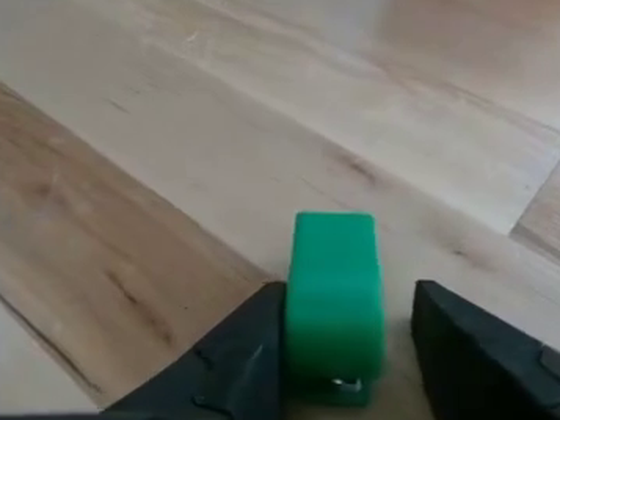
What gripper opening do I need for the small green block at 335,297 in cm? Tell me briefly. Just about 1.7cm.
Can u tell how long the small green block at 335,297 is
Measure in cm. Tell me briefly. 3.7cm or so.
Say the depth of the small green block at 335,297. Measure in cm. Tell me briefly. Roughly 8.8cm.
